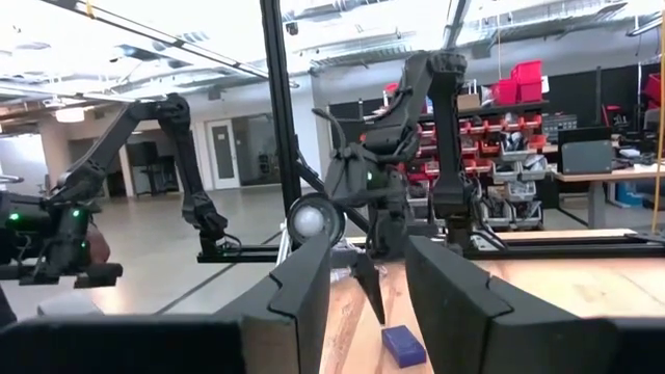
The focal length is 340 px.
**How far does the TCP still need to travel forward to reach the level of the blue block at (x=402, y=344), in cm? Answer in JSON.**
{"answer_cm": 22.3}

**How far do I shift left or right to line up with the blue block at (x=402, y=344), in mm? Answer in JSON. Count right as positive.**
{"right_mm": 75}

